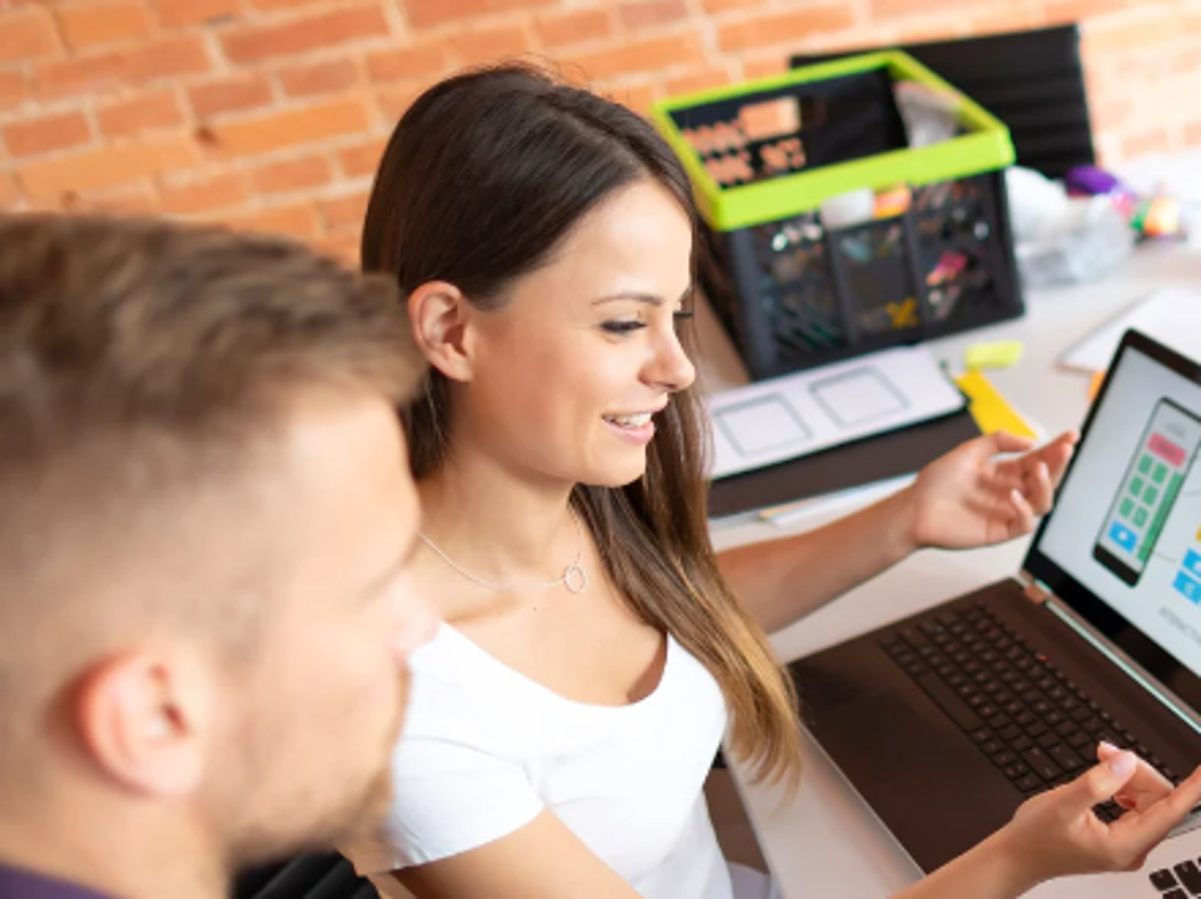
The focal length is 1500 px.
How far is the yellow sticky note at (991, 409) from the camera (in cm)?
180.4
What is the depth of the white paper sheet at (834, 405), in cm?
185.7
